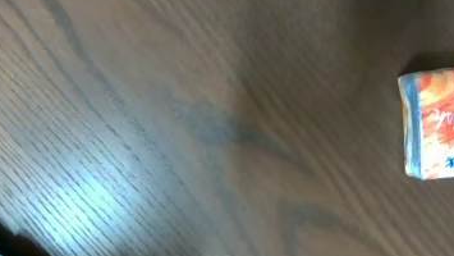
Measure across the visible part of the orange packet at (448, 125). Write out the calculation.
Actual size ~ 7.0 cm
Endpoints: (444, 71), (453, 176)
Apparent size = sqrt((453 - 444)**2 + (176 - 71)**2) = 105 px
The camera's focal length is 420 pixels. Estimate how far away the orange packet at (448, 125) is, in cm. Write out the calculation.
Depth = focal length * actual size / apparent size = 420 * 7.0 / 105 = 28.0 cm
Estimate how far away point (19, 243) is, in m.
0.325
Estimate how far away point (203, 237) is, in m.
0.317
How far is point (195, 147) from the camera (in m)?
0.313
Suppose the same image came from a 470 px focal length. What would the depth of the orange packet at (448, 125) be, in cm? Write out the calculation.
Depth = focal length * actual size / apparent size = 470 * 7.0 / 105 = 31.3 cm
